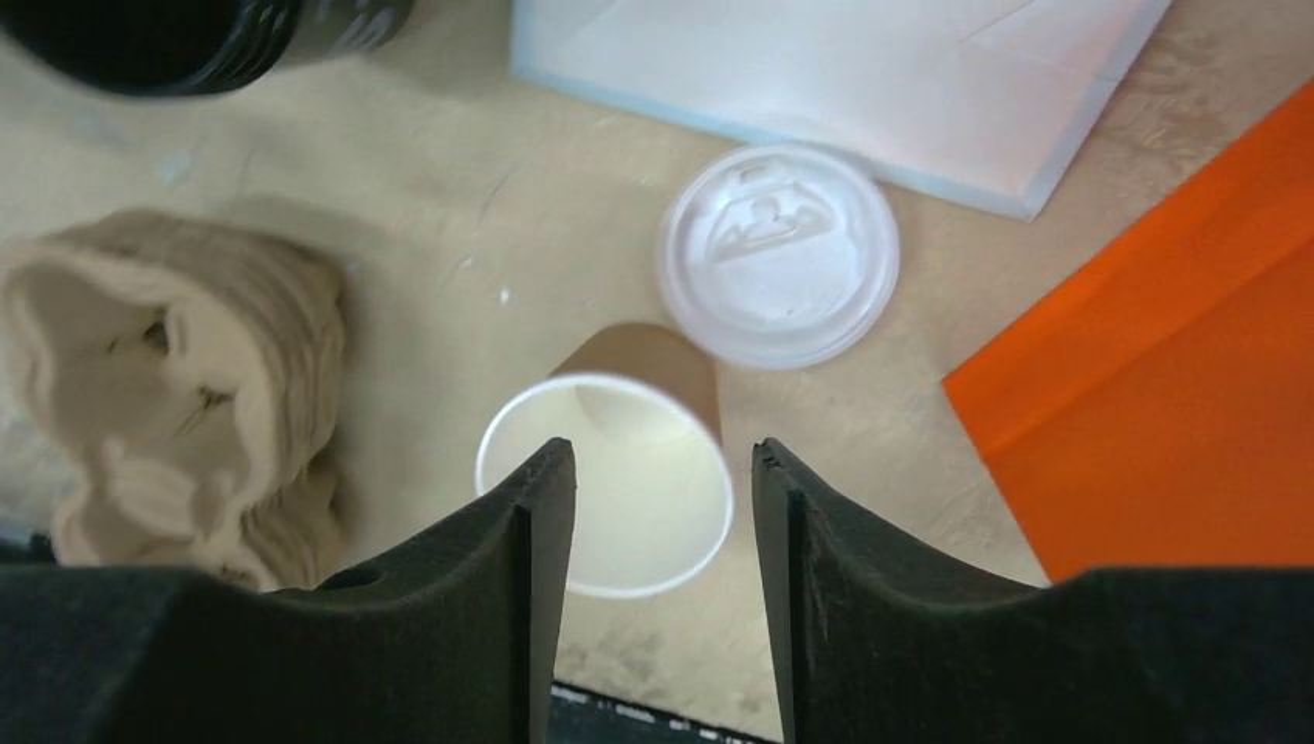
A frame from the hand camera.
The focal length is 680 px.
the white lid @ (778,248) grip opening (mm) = 95
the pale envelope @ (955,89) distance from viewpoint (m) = 0.23
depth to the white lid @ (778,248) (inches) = 11
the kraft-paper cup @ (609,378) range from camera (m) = 0.21
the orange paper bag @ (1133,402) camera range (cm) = 21
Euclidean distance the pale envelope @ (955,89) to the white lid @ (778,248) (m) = 0.08
